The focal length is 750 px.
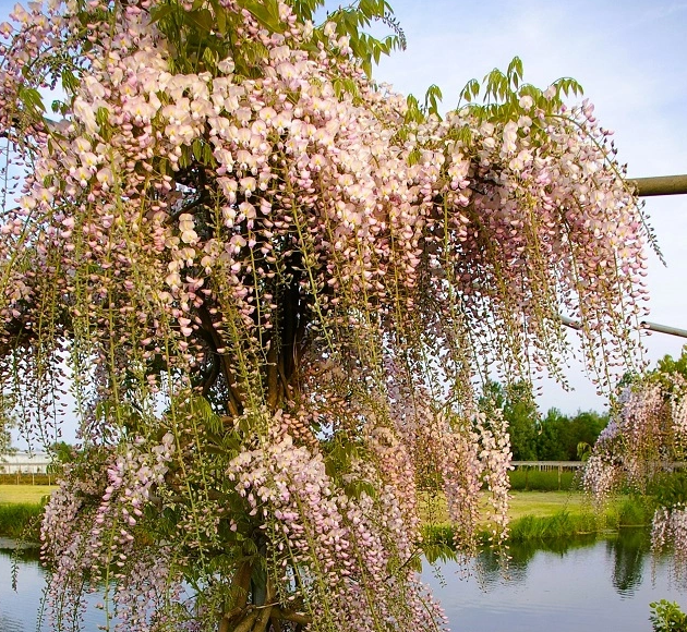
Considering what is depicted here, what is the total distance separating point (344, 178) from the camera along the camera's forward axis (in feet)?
3.82

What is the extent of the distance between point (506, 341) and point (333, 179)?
1.59 ft

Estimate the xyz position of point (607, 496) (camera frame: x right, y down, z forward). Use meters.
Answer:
(1.97, 1.35, 5.57)

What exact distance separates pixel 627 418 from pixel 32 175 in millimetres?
4111

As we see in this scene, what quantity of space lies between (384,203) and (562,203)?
32 centimetres

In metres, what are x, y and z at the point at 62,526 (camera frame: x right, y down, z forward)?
(-0.73, 0.55, 1.92)

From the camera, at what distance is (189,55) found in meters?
1.23

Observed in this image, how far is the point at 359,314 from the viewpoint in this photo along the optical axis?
121cm

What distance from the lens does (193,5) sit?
3.73 ft

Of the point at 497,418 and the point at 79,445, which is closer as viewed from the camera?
the point at 79,445

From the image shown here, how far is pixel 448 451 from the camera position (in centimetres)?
199

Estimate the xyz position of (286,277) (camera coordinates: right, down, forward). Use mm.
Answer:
(-105, -71, 1364)

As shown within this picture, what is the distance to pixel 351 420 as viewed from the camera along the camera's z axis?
5.38 feet

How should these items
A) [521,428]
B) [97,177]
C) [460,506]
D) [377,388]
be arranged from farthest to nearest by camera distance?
[521,428]
[460,506]
[377,388]
[97,177]

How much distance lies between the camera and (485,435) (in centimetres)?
211

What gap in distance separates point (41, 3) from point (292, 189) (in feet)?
1.71

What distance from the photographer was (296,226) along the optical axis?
47.5 inches

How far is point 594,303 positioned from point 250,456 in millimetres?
696

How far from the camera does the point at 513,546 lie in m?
9.27

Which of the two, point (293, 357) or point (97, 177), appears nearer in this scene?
point (97, 177)

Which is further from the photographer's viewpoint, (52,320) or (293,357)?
(293,357)

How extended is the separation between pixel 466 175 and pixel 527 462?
1069cm

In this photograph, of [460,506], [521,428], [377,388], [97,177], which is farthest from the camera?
[521,428]
